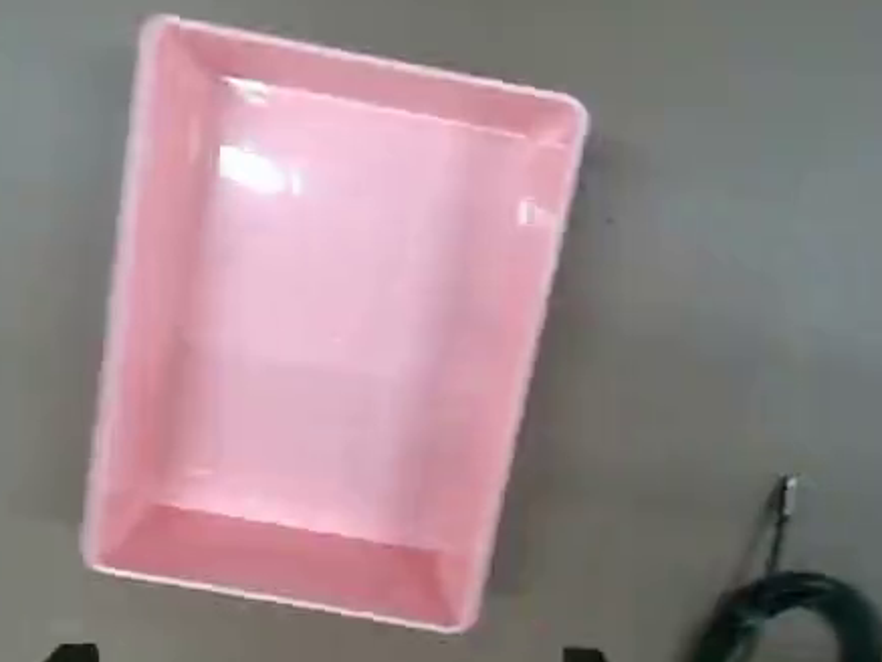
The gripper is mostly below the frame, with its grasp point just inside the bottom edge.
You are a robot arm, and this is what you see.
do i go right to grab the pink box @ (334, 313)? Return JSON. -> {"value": false}
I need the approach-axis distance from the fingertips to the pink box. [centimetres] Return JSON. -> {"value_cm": 38.6}
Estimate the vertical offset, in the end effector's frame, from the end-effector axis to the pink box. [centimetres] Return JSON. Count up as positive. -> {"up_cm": 6.4}
